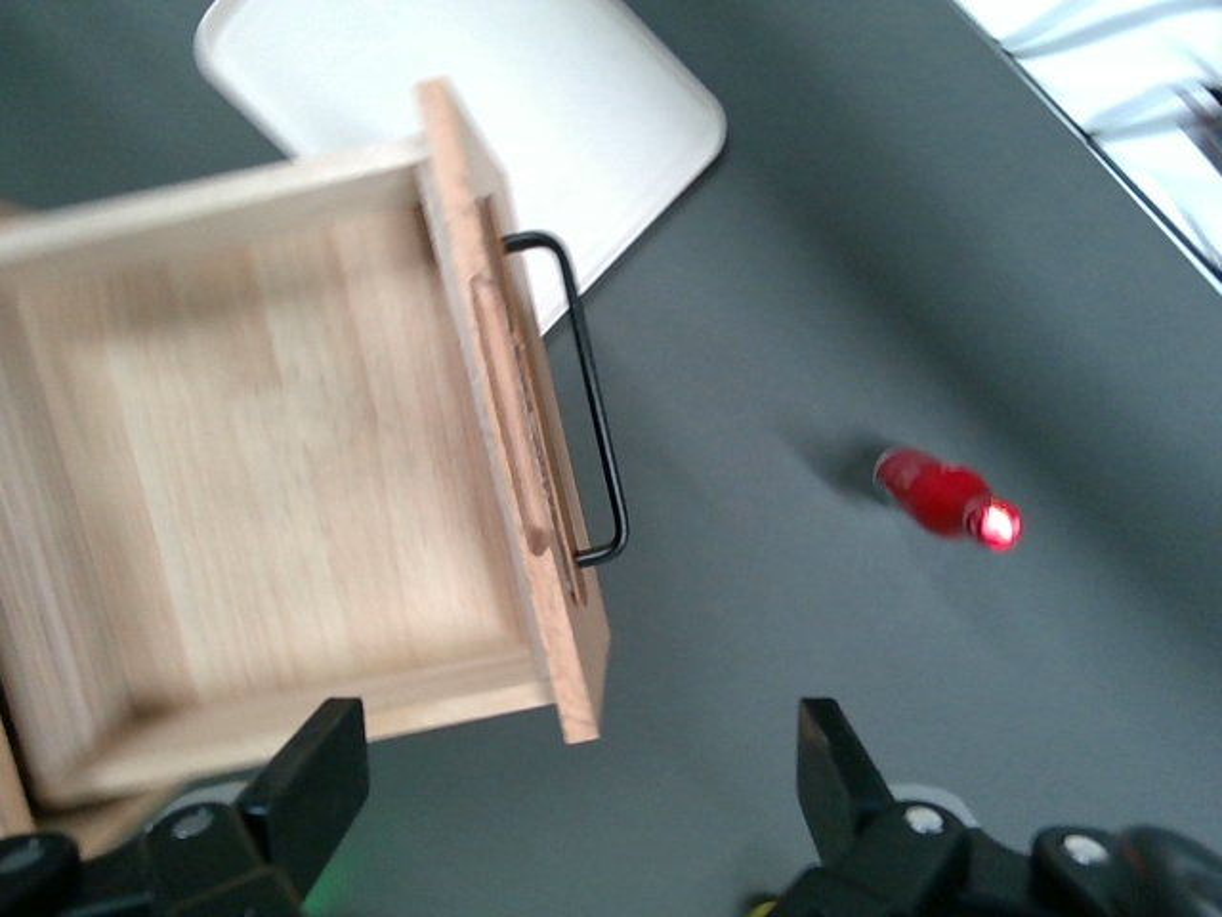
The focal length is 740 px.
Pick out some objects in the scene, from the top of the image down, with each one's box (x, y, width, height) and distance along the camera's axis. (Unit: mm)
1. white tray: [195, 0, 531, 288], 595 mm
2. wooden drawer: [0, 82, 609, 724], 432 mm
3. red bottle: [874, 449, 148, 103], 495 mm

